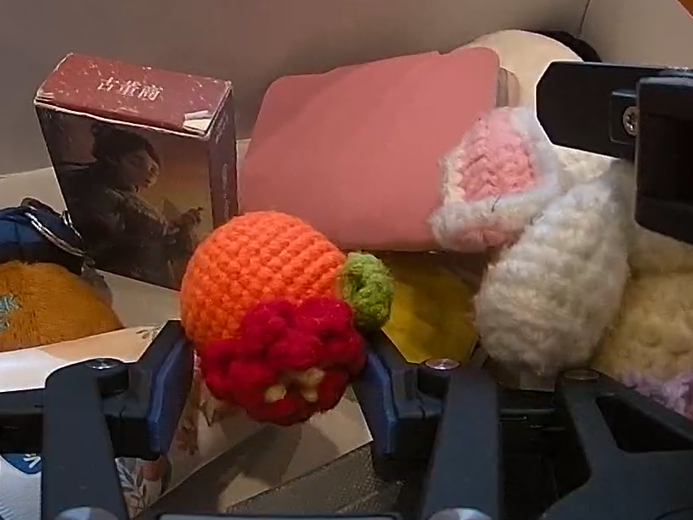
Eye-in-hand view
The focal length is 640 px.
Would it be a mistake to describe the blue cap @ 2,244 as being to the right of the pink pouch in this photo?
yes
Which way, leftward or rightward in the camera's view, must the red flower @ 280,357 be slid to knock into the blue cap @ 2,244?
leftward
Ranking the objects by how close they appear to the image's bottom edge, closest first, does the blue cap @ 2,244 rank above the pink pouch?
yes
